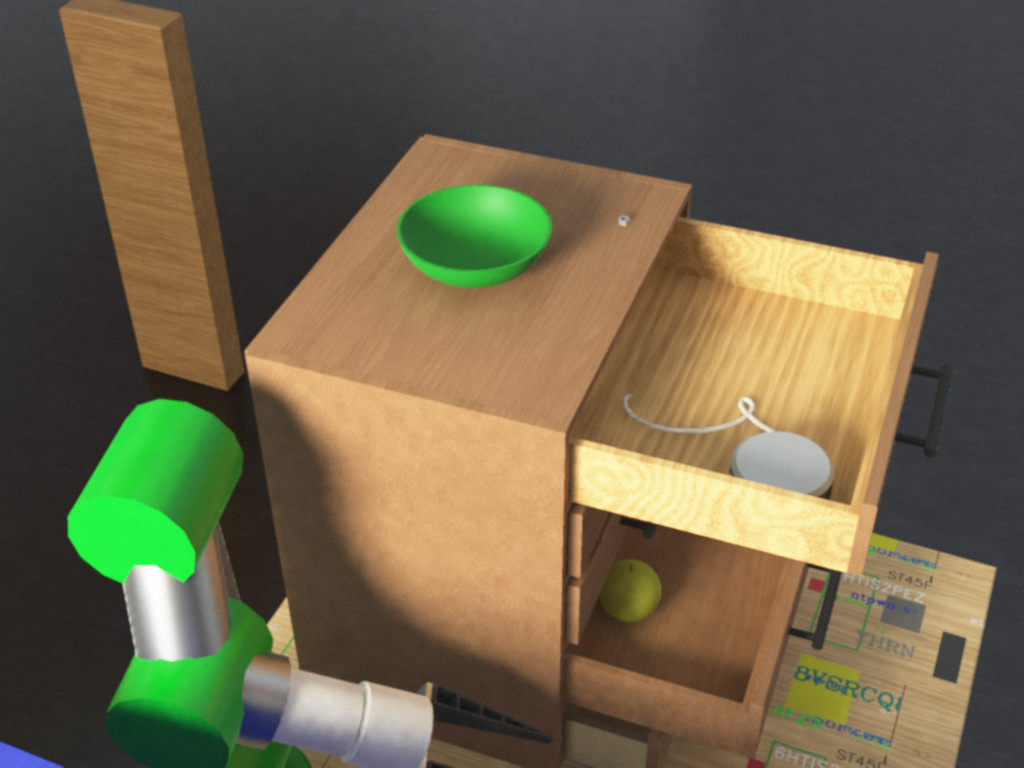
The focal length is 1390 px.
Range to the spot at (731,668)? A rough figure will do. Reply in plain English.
Its depth is about 1.4 metres.

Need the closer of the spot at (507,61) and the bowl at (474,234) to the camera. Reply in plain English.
The bowl at (474,234), I think.

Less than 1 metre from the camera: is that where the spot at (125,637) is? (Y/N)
N

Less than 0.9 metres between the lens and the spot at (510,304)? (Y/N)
N

